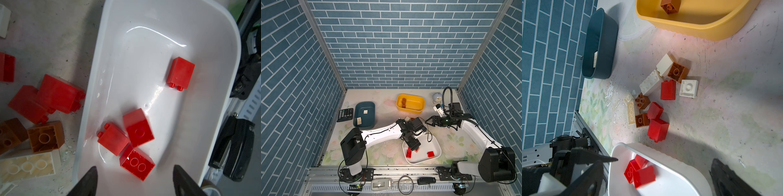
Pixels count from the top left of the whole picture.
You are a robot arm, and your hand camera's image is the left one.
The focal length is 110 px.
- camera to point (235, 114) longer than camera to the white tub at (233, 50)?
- yes
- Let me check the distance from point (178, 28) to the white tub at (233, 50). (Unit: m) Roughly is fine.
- 0.07m
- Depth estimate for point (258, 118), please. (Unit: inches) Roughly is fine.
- 9in
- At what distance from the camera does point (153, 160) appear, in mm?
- 193mm
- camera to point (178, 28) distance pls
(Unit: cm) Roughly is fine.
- 16cm
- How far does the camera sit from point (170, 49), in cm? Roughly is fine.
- 18cm
